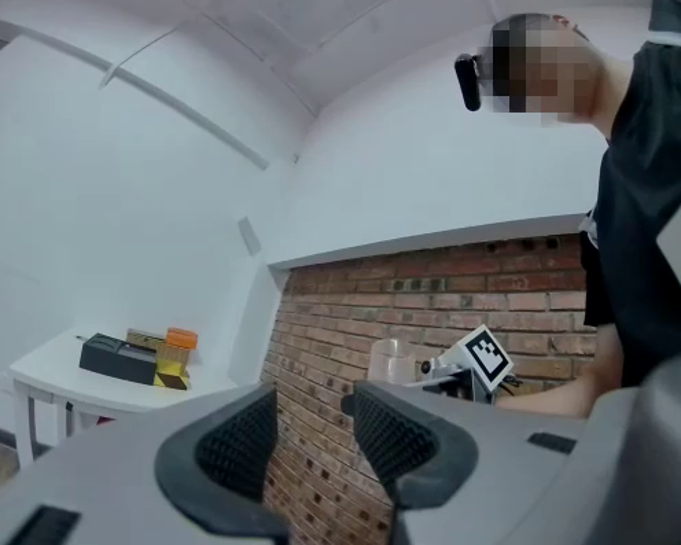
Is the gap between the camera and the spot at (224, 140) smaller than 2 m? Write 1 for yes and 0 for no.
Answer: 1
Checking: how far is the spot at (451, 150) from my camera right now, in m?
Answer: around 0.674 m
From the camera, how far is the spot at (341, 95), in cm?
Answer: around 162.7 cm
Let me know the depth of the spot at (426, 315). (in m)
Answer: around 0.644 m
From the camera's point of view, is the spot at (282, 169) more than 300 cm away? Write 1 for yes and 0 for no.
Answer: 0
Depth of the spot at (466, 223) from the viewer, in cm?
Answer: around 54.9 cm
